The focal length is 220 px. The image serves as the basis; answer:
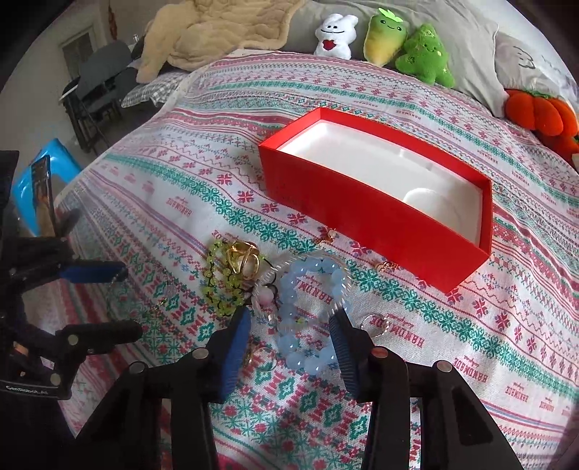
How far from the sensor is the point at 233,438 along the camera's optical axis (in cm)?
9.4

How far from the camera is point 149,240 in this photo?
179 millimetres

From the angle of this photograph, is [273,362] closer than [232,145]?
Yes

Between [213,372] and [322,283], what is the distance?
0.098 meters

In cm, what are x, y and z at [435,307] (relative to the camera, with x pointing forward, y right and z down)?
(13.3, 10.5, 3.8)

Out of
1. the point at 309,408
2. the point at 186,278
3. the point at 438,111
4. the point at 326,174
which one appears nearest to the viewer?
the point at 309,408

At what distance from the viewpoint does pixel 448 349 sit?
0.114m

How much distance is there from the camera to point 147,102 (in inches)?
25.90

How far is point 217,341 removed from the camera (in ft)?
0.283

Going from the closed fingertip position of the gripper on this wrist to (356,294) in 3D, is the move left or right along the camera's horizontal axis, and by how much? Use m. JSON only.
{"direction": "right", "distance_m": 0.044}

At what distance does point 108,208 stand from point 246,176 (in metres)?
0.190

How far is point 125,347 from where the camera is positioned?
0.399ft

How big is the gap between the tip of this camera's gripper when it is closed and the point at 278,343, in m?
0.021

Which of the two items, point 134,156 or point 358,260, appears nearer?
point 358,260

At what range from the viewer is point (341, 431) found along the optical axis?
96 mm

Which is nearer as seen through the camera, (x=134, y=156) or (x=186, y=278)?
(x=186, y=278)

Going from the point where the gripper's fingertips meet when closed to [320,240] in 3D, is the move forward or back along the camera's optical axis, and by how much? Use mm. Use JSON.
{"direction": "forward", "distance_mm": 39}

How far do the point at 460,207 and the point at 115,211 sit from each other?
349 millimetres

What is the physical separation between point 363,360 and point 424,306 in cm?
9.1

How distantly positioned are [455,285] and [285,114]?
0.270 meters

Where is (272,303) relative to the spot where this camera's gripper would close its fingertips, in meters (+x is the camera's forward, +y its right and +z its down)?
(0.017, -0.013, -0.004)

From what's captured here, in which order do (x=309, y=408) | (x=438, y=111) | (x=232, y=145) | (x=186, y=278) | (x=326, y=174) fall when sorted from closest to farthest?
(x=309, y=408), (x=326, y=174), (x=186, y=278), (x=232, y=145), (x=438, y=111)

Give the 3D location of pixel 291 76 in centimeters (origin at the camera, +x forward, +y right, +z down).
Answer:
(34.2, 0.3, -35.7)

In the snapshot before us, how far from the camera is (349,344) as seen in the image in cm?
8.3

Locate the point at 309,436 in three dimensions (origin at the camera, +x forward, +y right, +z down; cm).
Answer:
(9.6, 1.1, 10.4)

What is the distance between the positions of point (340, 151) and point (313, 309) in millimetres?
129

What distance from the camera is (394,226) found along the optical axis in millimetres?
129
